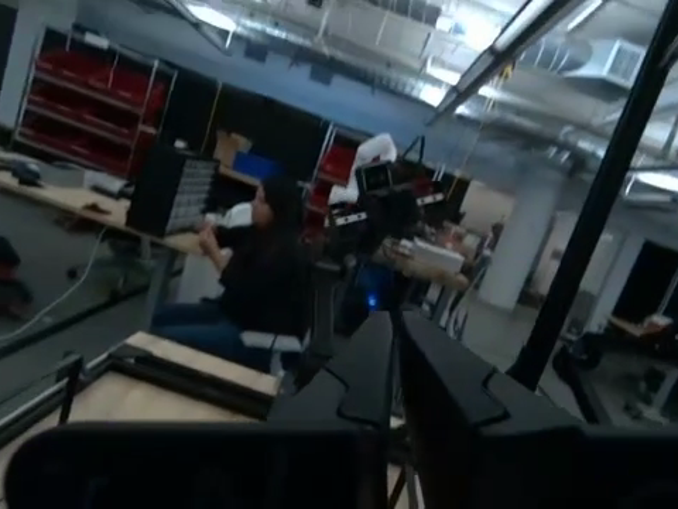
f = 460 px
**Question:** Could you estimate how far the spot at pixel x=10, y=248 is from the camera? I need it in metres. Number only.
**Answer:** 2.62

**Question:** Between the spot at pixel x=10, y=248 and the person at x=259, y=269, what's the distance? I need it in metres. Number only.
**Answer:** 1.66

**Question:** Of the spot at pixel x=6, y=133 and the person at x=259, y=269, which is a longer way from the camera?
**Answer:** spot at pixel x=6, y=133

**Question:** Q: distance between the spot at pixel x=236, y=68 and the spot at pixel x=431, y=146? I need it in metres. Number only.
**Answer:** 2.09

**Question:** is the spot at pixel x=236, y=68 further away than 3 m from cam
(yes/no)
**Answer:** yes

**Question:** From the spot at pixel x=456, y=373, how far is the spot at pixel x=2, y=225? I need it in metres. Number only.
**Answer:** 4.47

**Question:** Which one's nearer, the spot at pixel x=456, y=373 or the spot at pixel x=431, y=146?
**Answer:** spot at pixel x=456, y=373

